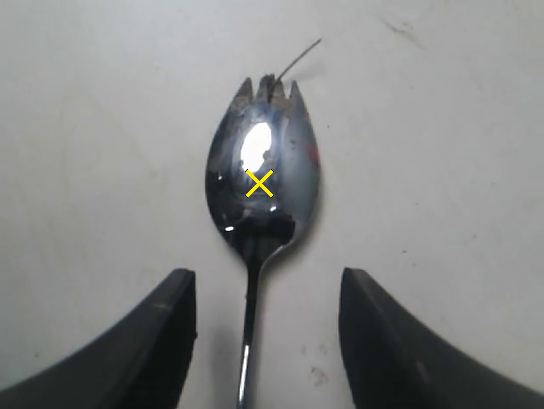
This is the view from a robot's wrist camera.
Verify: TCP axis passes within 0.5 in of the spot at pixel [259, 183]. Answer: no
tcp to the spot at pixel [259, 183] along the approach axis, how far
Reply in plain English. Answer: The remaining forward travel before the fingers are even with the spot at pixel [259, 183] is 1.1 in.
